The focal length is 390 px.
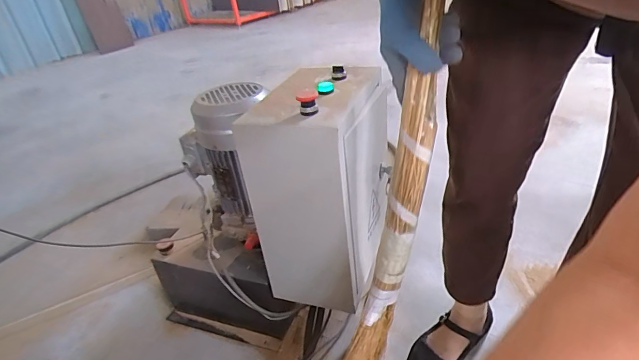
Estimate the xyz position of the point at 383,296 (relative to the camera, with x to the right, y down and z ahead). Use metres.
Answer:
(0.103, 0.188, 0.627)

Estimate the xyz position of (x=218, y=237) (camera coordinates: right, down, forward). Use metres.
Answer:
(-0.243, 0.138, 0.937)

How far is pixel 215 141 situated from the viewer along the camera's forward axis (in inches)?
29.88

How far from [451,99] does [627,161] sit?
9.24 inches

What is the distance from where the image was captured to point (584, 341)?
24.4cm

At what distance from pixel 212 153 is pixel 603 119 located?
1.039m

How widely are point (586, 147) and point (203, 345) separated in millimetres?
1135

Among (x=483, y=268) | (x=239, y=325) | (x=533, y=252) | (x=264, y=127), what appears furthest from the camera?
(x=533, y=252)

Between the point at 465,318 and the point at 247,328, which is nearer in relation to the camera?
the point at 465,318

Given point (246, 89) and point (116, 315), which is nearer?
point (246, 89)

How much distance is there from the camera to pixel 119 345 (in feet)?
3.259

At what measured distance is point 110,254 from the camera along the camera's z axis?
1256mm

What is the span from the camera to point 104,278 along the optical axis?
1.196m

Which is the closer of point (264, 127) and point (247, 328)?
point (264, 127)

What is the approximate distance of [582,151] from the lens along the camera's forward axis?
1.078 m

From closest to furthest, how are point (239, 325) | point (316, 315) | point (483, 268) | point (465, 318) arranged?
point (483, 268), point (465, 318), point (316, 315), point (239, 325)

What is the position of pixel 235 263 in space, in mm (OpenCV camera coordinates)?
(-187, 185, 862)

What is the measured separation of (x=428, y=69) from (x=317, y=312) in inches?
23.44

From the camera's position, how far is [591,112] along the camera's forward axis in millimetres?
1073

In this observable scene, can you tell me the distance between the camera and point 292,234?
702mm

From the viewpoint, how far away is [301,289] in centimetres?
78.6

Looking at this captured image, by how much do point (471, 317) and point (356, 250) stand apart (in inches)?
11.14

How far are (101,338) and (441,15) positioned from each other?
3.603ft
